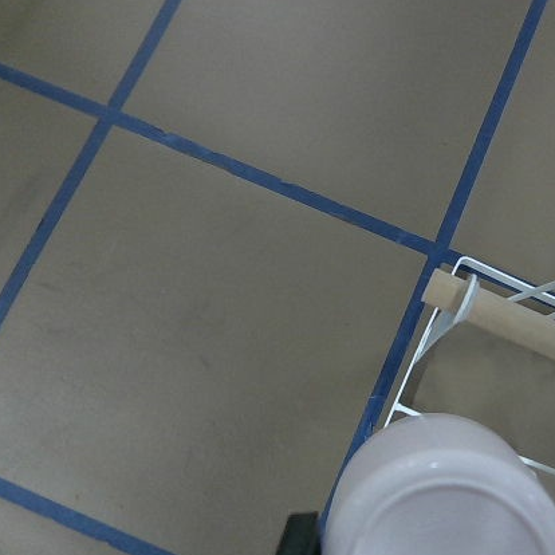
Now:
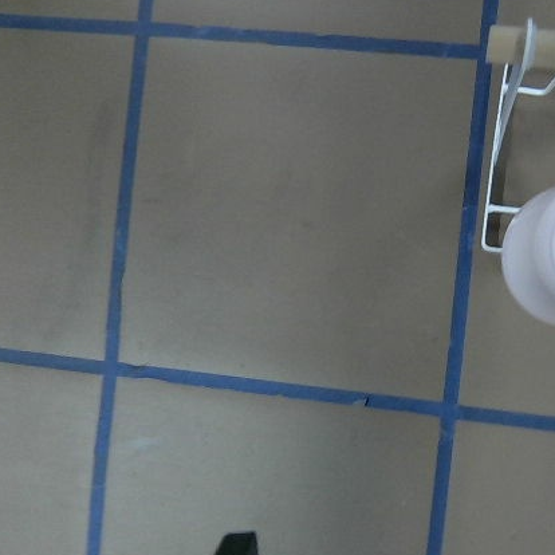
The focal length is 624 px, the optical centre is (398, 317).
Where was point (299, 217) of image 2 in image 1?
[199, 353]
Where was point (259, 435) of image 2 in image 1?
out of view
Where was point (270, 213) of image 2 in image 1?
[169, 339]
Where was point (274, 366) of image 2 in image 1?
[112, 507]
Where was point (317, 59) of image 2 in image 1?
[272, 204]
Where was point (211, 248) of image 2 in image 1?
[91, 355]
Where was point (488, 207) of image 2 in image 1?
[396, 404]
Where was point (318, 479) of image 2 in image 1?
out of view
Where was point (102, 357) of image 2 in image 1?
out of view
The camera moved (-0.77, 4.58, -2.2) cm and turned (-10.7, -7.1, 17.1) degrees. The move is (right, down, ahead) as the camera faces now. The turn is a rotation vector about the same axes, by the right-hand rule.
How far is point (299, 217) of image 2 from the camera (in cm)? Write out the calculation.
In image 1: (199, 353)
Lens distortion: small
Corrected for the turn = (199, 353) rotated by (10.7, 7.1, -17.1) degrees = (282, 282)
Disparity in y = 282 - 217 = 65 px
Pixels from centre = 282 - 317 = -35 px
Depth = (focal length × move down - pixels from centre × move ahead) / disparity = (624 × 4.58 - (-35) × (-2.2)) / 65 = (2857.92 - 77) / 65 = 2780.92 / 65 = 42.8 cm
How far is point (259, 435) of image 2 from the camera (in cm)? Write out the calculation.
In image 1: out of view, so can't triangulate
Depth by eye ≈ 42.8 cm
